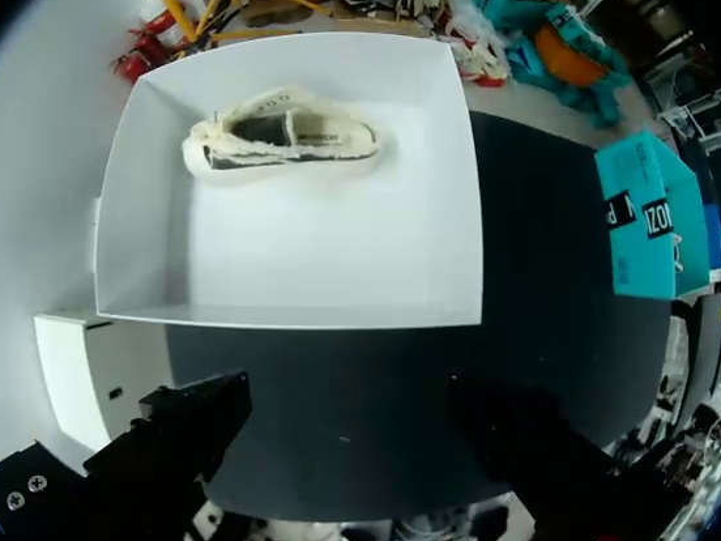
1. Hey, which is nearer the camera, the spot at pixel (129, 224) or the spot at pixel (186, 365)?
The spot at pixel (129, 224)
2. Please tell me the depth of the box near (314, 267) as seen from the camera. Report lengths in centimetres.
34.1 centimeters
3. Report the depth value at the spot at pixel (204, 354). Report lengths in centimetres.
33.0 centimeters
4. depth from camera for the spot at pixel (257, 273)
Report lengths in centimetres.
33.7 centimeters
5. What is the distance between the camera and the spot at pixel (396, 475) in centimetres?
34.2 centimeters
